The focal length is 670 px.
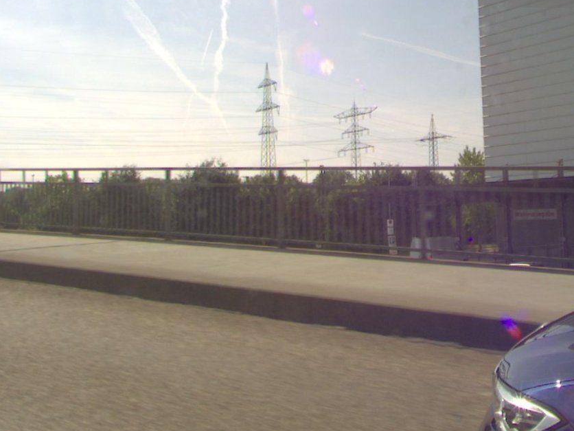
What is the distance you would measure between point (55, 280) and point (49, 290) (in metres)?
0.33

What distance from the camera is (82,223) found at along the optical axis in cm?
1355

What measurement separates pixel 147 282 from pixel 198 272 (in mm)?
546

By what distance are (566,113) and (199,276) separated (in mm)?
48390

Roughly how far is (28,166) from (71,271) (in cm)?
662

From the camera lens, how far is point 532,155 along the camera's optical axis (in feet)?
172

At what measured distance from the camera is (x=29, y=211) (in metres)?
14.5

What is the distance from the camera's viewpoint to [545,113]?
2017 inches

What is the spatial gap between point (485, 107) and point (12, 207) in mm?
47889

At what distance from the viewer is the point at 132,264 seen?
28.8ft

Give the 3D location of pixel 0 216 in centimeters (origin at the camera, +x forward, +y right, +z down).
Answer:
(1530, -579, -5)

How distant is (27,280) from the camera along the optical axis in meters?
9.11

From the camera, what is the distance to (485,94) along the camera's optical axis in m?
56.2

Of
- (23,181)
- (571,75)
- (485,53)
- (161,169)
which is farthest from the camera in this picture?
(485,53)

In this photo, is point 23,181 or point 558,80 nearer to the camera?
point 23,181

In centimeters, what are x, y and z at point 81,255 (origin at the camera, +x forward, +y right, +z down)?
(989, -271, 49)

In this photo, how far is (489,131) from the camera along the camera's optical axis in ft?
183

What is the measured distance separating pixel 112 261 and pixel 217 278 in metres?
2.08

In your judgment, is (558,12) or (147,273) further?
(558,12)

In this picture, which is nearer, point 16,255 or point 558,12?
point 16,255

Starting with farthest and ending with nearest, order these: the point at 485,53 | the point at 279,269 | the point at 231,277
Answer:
1. the point at 485,53
2. the point at 279,269
3. the point at 231,277

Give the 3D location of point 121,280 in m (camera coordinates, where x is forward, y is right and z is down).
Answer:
(8.08, -1.78, 0.67)

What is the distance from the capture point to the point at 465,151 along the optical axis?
64.3m
